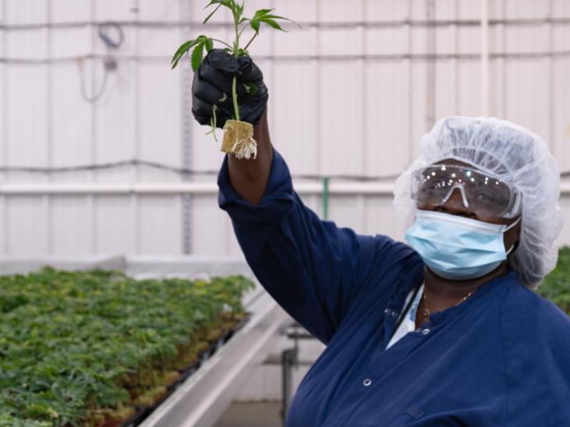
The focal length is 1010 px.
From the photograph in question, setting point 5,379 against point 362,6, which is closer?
point 5,379

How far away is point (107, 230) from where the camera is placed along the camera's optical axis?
10.9m

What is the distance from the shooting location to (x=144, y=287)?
5.83 meters

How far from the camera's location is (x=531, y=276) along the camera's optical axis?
77.0 inches

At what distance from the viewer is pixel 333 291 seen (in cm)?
204

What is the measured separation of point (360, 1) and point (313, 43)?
2.22 ft

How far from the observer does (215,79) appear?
1.69m

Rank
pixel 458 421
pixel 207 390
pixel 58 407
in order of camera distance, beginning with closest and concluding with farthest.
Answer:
1. pixel 458 421
2. pixel 58 407
3. pixel 207 390

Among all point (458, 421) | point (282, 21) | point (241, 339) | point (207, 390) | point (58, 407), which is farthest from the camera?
point (282, 21)

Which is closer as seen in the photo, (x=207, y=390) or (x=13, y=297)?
(x=207, y=390)

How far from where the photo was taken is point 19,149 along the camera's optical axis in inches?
431

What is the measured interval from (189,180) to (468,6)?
350cm

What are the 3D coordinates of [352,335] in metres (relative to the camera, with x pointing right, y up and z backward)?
(0.13, -0.23, -1.94)

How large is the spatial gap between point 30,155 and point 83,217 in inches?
34.7

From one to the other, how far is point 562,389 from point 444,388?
0.19 meters

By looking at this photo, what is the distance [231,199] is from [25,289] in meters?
4.30

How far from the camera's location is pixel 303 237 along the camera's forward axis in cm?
197

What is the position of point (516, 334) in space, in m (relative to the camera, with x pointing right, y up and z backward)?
(0.39, -0.21, -1.72)

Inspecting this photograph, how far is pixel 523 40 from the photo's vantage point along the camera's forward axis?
10.8 meters

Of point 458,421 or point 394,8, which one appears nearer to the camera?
point 458,421

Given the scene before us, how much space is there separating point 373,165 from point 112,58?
9.90 ft

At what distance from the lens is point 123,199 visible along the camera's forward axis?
35.7 ft

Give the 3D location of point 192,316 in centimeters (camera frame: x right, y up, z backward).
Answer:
(-43, -48, -465)
